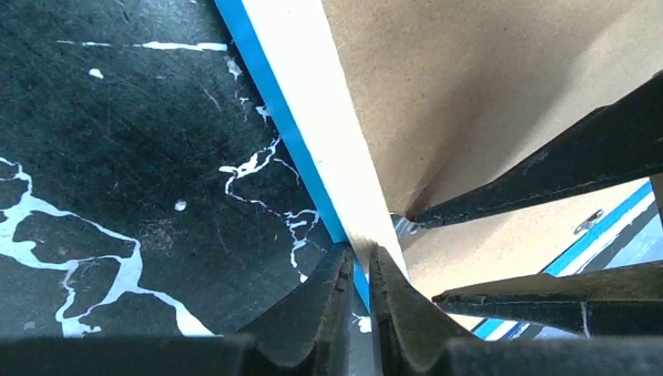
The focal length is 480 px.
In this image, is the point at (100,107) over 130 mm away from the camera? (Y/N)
N
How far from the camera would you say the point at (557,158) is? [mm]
117 mm.
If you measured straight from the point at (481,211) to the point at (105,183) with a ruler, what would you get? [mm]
Looks like 99 mm.
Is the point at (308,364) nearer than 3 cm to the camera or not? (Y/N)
N
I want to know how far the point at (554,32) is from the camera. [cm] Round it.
16 cm or so.
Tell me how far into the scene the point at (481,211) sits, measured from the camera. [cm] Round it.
Around 14 cm.
